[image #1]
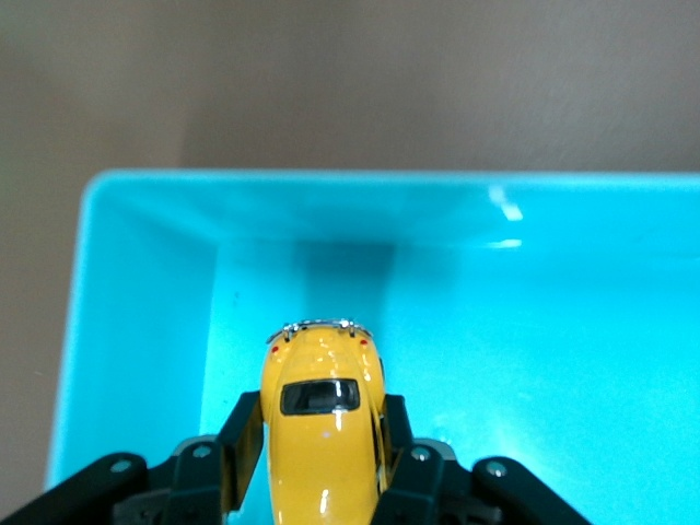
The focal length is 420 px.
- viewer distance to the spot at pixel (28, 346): 29.8 centimetres
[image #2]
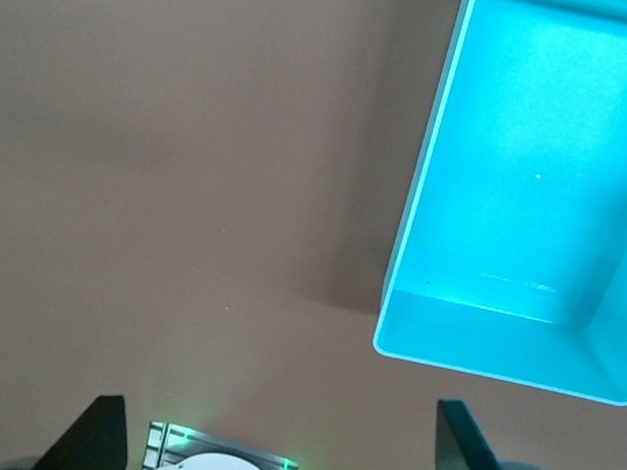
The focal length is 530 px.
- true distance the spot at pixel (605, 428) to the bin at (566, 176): 32.0 centimetres
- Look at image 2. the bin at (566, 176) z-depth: 48.8 centimetres
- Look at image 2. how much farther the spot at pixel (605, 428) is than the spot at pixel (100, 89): 10.2 centimetres
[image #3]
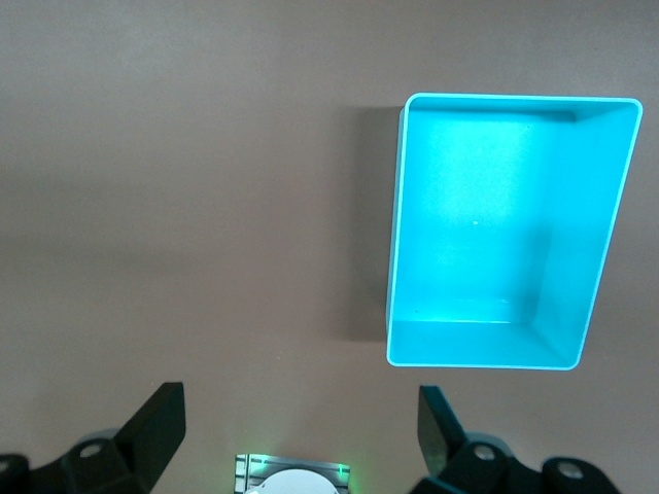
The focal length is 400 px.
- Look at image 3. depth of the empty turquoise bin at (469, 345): 52.9 centimetres
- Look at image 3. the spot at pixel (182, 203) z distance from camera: 54.5 centimetres
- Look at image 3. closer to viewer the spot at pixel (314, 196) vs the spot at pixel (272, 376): the spot at pixel (314, 196)
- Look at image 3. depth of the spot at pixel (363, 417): 64.9 centimetres
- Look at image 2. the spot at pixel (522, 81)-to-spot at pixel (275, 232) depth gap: 9.3 centimetres
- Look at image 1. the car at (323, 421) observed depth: 13.9 centimetres
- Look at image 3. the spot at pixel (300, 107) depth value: 50.5 centimetres
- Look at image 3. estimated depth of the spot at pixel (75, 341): 61.6 centimetres
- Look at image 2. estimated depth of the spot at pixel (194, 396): 66.0 centimetres
